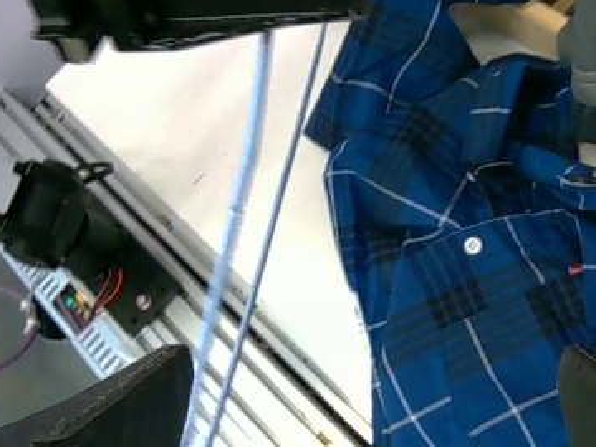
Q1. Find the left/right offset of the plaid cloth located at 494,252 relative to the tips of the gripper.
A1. Right 8.4 cm.

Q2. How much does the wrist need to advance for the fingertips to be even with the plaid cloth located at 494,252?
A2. 22.8 cm.

